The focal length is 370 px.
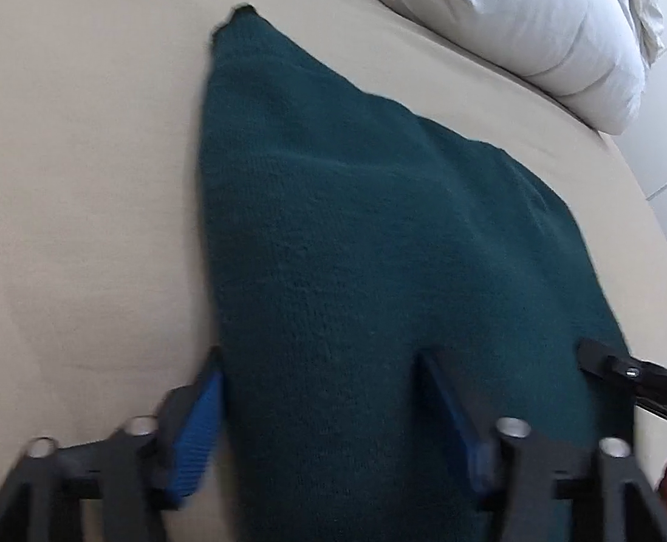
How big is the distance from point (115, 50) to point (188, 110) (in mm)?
56

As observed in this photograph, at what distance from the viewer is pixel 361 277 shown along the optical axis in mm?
113

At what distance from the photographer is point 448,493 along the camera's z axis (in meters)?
0.092

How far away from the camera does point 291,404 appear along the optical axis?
0.094 meters

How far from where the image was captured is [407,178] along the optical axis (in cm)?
13.6

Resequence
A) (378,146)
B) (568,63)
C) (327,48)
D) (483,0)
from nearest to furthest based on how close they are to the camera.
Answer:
(378,146) → (327,48) → (483,0) → (568,63)

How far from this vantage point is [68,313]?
8.6 centimetres

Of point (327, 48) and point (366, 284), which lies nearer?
point (366, 284)

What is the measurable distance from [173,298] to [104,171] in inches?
2.08

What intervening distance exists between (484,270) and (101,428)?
0.136 m

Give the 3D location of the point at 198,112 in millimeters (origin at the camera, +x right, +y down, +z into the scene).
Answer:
(-56, -66, 139)

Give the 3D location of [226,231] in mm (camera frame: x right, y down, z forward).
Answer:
(-34, -12, 114)

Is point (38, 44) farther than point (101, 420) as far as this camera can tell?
Yes

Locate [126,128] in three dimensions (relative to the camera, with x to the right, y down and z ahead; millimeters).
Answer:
(-79, -54, 119)

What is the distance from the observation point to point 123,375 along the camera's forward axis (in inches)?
3.48

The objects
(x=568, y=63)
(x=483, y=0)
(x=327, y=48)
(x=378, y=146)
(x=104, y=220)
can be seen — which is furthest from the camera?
(x=568, y=63)

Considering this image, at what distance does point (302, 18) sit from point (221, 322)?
0.224 metres

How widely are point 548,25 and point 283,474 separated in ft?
1.505

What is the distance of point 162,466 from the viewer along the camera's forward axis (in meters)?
0.062

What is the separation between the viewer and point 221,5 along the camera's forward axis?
184mm

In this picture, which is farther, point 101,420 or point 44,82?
point 44,82

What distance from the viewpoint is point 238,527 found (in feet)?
0.275

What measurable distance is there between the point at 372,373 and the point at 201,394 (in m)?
0.047
